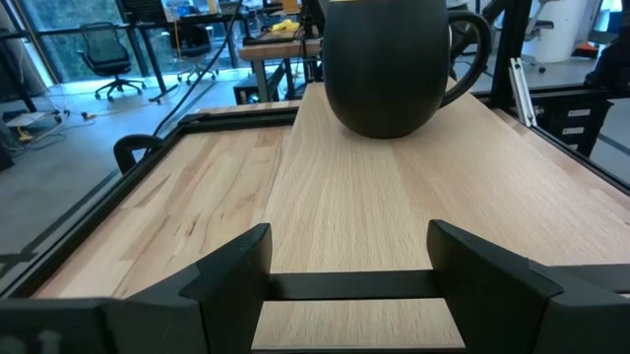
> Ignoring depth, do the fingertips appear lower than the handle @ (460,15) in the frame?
Yes.
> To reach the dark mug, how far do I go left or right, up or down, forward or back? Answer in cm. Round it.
Right 4 cm, up 8 cm, forward 15 cm.
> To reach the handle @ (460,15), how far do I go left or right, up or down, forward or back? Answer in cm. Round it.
Right 10 cm, up 9 cm, forward 19 cm.
